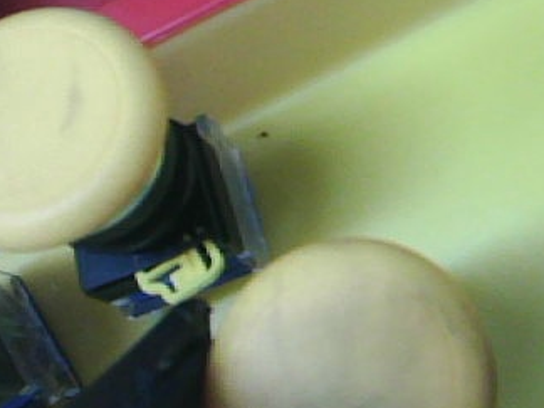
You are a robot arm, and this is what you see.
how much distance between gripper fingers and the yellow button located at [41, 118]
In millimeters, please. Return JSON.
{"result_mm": 65}
